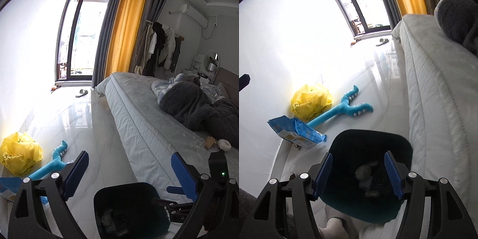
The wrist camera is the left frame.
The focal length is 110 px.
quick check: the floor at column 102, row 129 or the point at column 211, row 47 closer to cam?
floor at column 102, row 129

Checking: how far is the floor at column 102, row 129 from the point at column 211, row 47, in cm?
282.1

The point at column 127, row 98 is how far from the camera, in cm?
64.6

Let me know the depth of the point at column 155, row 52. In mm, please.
1531

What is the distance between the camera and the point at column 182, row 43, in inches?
69.6

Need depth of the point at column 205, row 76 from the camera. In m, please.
1.754

